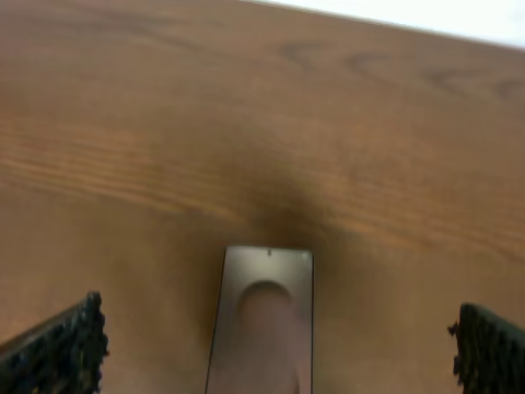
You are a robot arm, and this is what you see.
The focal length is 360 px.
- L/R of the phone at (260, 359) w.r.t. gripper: Left
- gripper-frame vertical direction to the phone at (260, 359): Down
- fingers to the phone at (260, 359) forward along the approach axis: 12 cm
